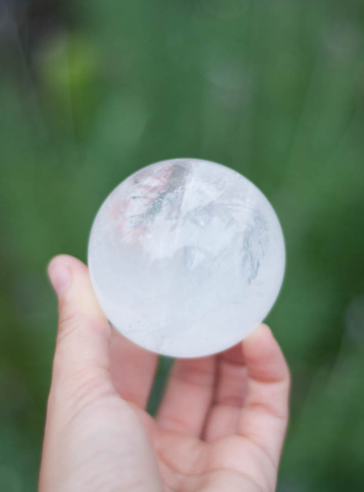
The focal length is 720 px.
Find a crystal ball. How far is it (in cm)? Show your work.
Location: (186, 258)
Endpoints: (175, 355), (196, 159)
Size in pixels = sqrt((196 - 175)^2 + (355 - 159)^2) = 197 px
True size: about 7.5 cm
Distance = focal length * true size / size in pixels = 720 * 7.5 / 197 = 27.4 cm
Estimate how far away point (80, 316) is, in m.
0.30
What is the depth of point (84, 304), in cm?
30.6
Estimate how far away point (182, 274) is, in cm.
26.7
